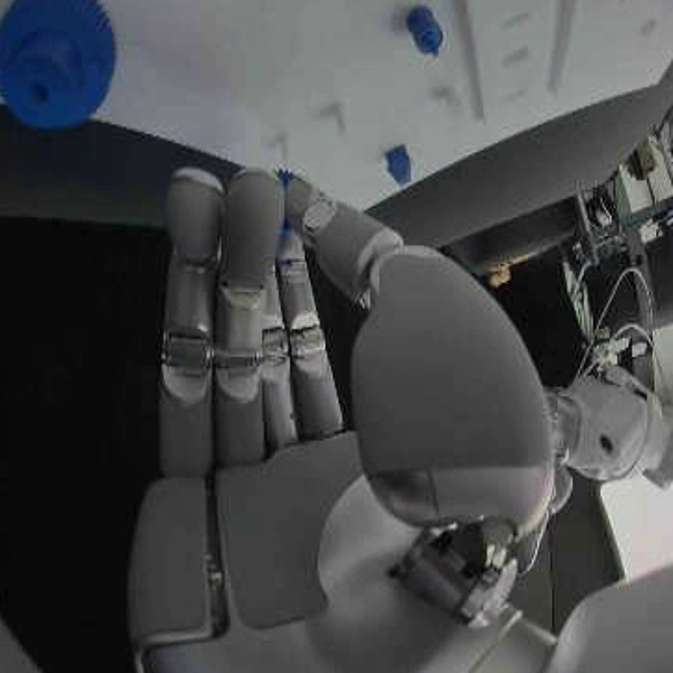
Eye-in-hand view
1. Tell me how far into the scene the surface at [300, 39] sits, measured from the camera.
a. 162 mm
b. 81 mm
b
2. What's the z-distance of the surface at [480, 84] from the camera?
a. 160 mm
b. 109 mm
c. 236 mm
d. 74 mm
b
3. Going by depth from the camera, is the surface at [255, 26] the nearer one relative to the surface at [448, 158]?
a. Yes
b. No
a
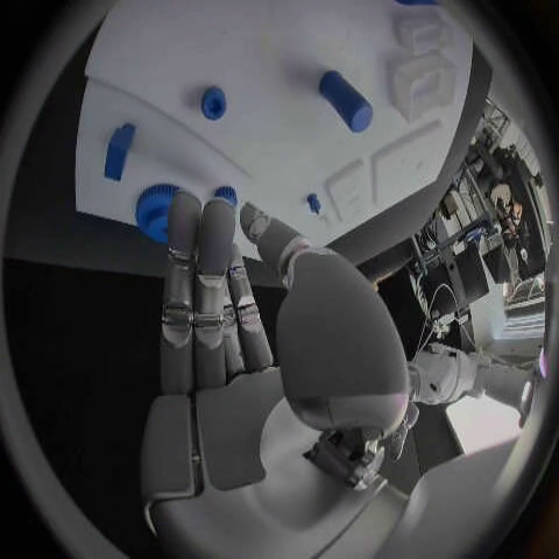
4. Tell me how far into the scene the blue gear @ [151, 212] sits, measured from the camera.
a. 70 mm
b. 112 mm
b
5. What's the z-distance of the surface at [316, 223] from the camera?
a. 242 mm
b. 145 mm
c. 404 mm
a
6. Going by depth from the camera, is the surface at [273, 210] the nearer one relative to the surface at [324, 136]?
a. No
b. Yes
a
